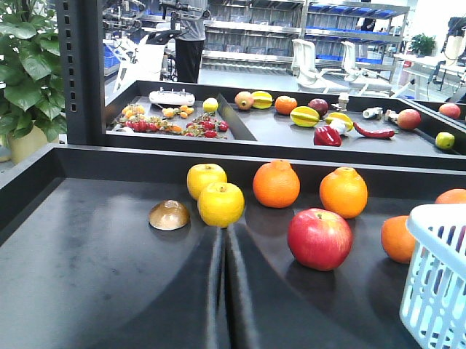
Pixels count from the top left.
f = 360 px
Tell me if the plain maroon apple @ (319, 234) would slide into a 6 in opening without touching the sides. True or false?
True

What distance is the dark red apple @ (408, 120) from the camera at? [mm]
About 1355 mm.

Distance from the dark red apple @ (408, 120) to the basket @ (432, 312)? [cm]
Looks like 109.8 cm.

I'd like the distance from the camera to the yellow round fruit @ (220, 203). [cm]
The depth is 62.0 cm.

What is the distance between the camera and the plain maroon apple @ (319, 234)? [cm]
About 52.9 cm.

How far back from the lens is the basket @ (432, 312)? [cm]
Roughly 40.8 cm from the viewpoint.

